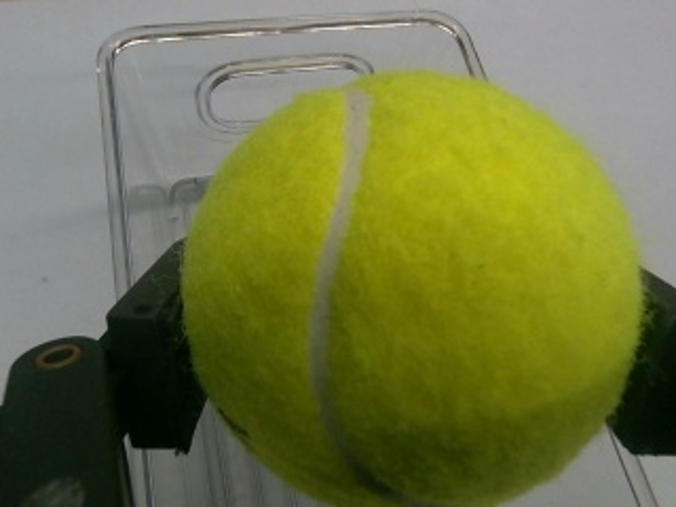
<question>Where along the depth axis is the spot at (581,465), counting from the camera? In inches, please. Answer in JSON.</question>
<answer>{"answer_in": 6.7}</answer>
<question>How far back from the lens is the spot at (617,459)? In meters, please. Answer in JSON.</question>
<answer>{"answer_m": 0.173}</answer>
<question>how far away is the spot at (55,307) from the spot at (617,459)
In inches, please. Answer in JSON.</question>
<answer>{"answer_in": 8.7}</answer>
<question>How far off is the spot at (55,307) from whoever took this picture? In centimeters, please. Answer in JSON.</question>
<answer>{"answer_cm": 17.1}</answer>
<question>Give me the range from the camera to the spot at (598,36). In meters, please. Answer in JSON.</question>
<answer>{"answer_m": 0.250}</answer>
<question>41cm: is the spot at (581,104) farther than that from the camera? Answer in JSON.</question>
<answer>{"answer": false}</answer>
